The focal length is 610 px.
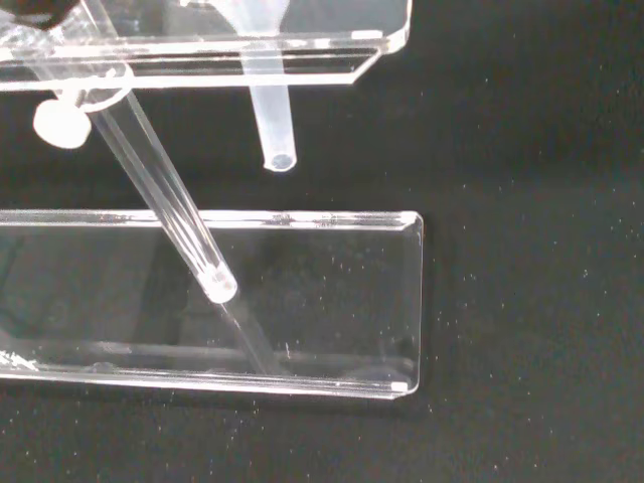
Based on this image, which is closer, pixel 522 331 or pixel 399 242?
pixel 522 331

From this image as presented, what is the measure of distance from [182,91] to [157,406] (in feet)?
0.693

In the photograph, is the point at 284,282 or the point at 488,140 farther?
the point at 488,140

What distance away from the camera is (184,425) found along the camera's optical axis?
0.921ft

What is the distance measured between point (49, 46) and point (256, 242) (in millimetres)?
193

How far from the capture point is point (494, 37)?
0.392 metres

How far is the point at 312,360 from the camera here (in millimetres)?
288

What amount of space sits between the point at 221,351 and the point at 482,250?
138mm

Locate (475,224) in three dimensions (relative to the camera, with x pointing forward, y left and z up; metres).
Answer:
(0.318, -0.078, 0.009)

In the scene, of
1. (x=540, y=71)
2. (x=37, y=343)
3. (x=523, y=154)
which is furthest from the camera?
(x=540, y=71)

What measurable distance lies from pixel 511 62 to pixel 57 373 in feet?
1.014

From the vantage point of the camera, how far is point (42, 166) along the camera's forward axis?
0.382 metres

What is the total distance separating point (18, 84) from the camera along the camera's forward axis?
147mm

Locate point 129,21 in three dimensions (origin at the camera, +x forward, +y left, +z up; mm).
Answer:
(144, 45, 51)

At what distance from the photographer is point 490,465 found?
10.02 inches

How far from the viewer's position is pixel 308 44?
130mm

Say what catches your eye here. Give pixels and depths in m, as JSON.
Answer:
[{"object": "base plate", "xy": [303, 292], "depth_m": 0.308}]

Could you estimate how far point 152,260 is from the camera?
33.1 cm
